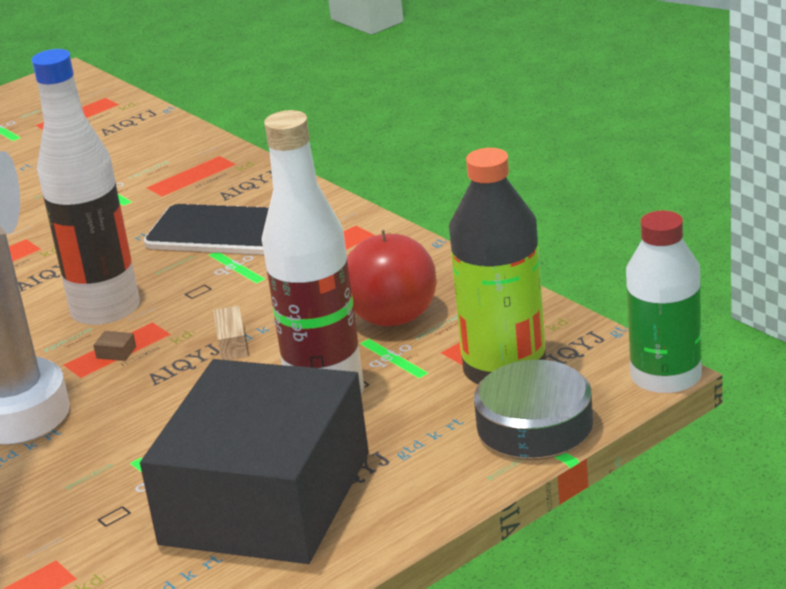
1. What's the camera's distance to the block at <230, 333>?
a. 4.6 ft
b. 2.3 ft
c. 3.2 ft
a
2. In terms of distance from the camera, does the bottle at <664, 307> exceed pixel <688, 227>?
a. Yes
b. No
b
3. What distance is the can at <534, 409> from the camera at?
a. 6.3 ft
b. 4.1 ft
c. 14.9 ft
d. 9.7 ft
b
